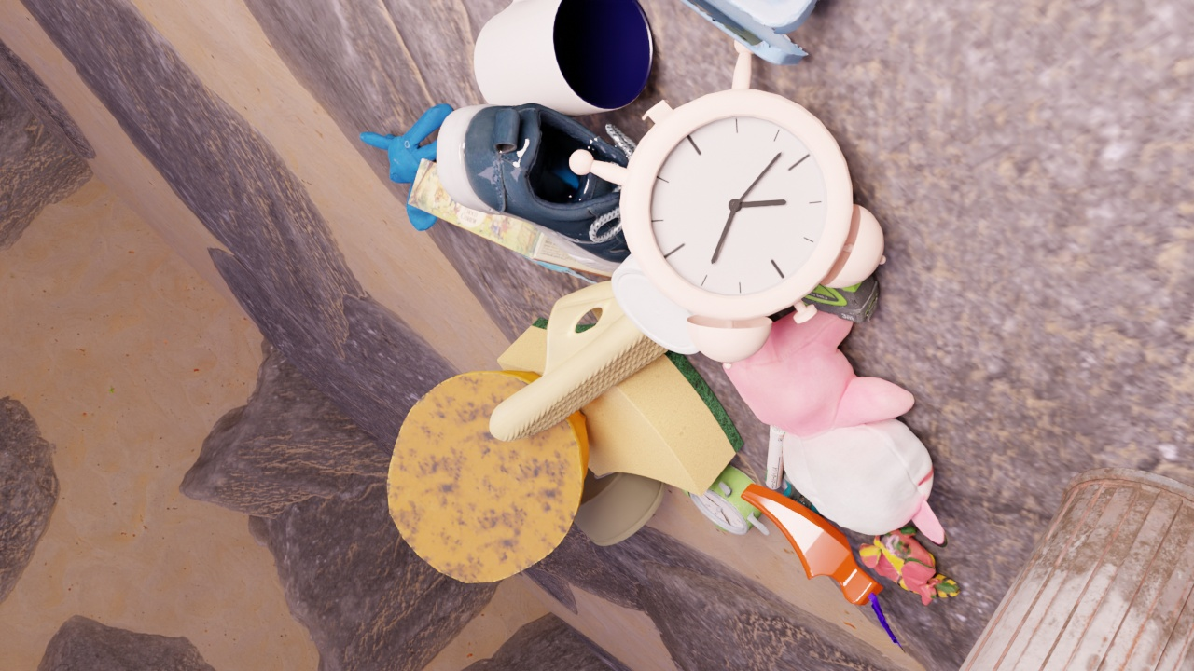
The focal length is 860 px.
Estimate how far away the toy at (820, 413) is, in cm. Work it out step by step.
Edge pixels: (806, 321), (941, 543)
True span across the line of sight: about 20.2 cm
Apparent span = sqrt((941 - 806)^2 + (543 - 321)^2) = 260 px
Distance = focal length * true span / apparent span = 860 * 20.2 / 260 = 66.8 cm
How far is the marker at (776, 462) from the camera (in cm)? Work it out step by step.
Edge pixels: (778, 428), (773, 490)
True span across the line of sight: about 6.0 cm
Apparent span = sqrt((778 - 773)^2 + (490 - 428)^2) = 62 px
Distance = focal length * true span / apparent span = 860 * 6.0 / 62 = 83.2 cm
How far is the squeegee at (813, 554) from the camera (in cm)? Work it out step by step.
Edge pixels: (771, 490), (900, 646)
True span across the line of sight: about 19.6 cm
Apparent span = sqrt((900 - 771)^2 + (646 - 490)^2) = 202 px
Distance = focal length * true span / apparent span = 860 * 19.6 / 202 = 83.4 cm
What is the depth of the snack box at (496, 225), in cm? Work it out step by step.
Edge pixels: (412, 185), (611, 274)
True span across the line of sight: about 18.2 cm
Apparent span = sqrt((611 - 412)^2 + (274 - 185)^2) = 218 px
Distance = focal length * true span / apparent span = 860 * 18.2 / 218 = 71.8 cm
